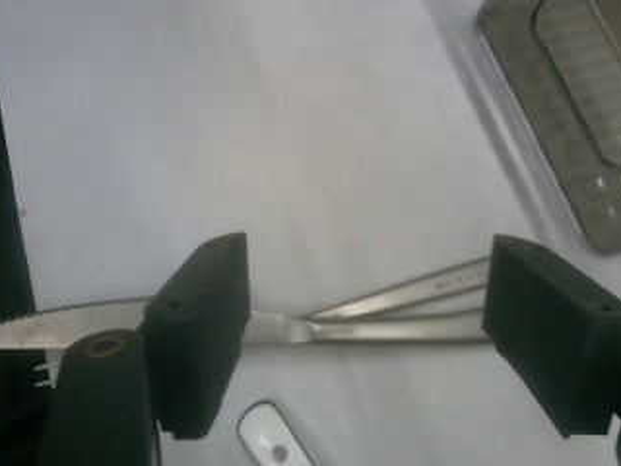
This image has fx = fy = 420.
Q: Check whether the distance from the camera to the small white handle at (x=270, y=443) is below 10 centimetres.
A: no
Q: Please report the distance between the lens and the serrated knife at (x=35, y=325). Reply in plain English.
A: In this image, the depth of the serrated knife at (x=35, y=325) is roughly 15.3 centimetres.
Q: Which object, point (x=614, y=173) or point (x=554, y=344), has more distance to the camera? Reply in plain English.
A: Seen from the camera, of point (x=614, y=173) and point (x=554, y=344) the further one is point (x=614, y=173).
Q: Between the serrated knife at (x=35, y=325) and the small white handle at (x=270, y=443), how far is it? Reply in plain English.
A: The 3D distance between the small white handle at (x=270, y=443) and the serrated knife at (x=35, y=325) comes to 9.5 centimetres.
